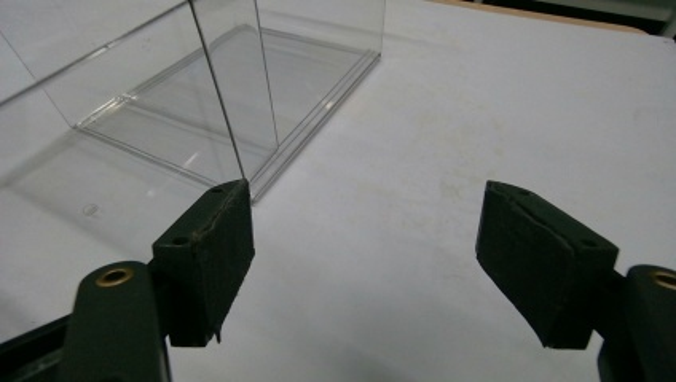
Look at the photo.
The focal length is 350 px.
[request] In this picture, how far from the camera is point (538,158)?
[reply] 219 mm.
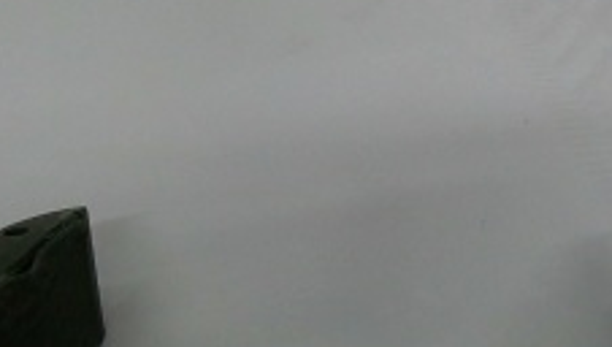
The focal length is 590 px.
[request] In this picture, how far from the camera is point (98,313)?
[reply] 99 mm.
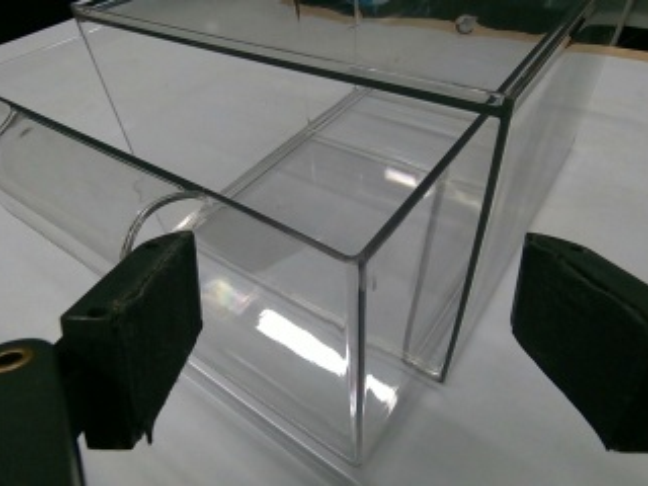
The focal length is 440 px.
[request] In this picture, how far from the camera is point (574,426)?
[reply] 151 mm.
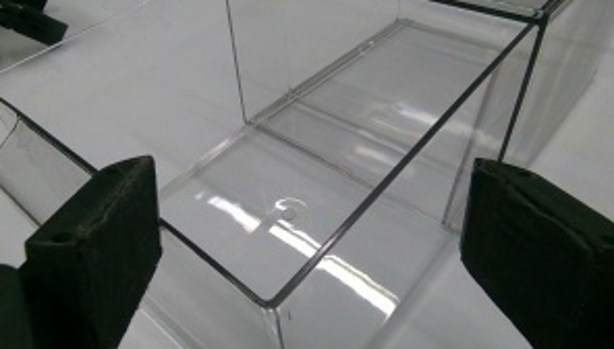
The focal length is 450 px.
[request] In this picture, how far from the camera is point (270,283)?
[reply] 209 mm.
